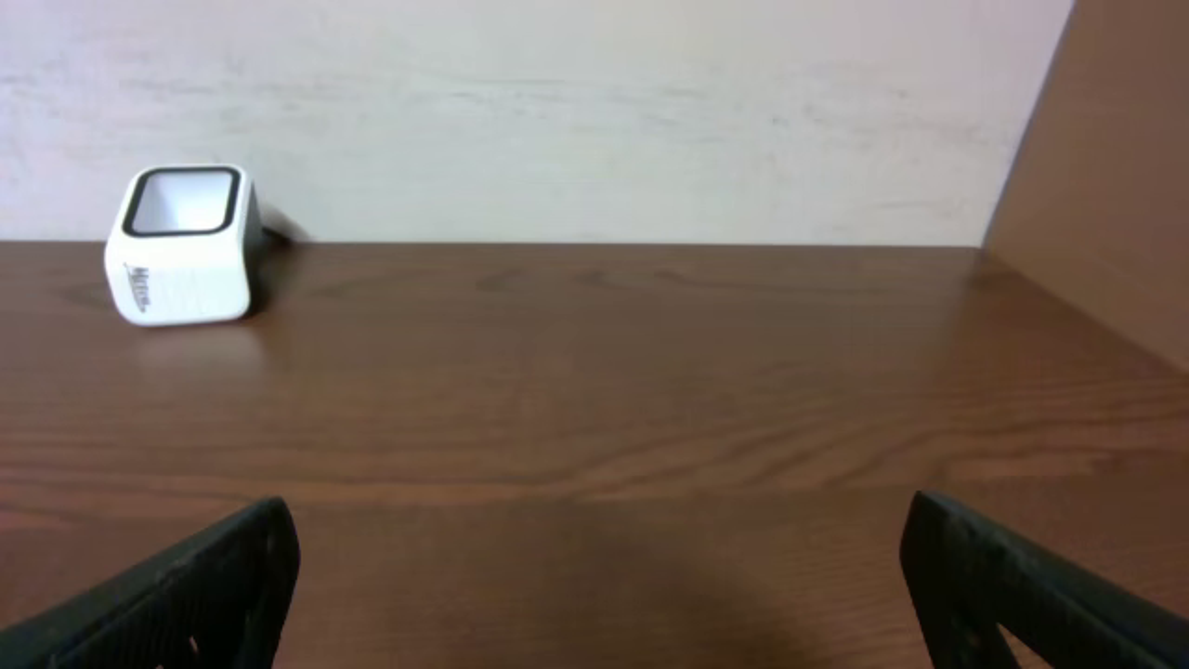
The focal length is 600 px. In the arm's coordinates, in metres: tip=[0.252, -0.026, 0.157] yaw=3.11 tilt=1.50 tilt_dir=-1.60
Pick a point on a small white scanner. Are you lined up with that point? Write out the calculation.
Small white scanner: pixel (188, 235)
Spot straight below the gripper: below the image
Offset right in the image ≈ -0.285 m
Offset up in the image ≈ 0.337 m
Image right, in the arm's axes = (cos(yaw), sin(yaw)) = (cos(3.11), sin(3.11)) = (-1.000, 0.032)
Image up, in the arm's axes = (-sin(yaw), cos(yaw)) = (-0.032, -1.000)
Move = offset right × image right + offset up × image up = -0.285 × (-1.000, 0.032) + 0.337 × (-0.032, -1.000) = (0.274, -0.346) m
New position = tip + move = (0.252, -0.026) + (0.274, -0.346) = (0.526, -0.372) m
Distance to move = √(0.274² + (-0.346)²) = 0.441 m
Lined up (within 0.02 m)? 0.441 ≥ 0.02, so no
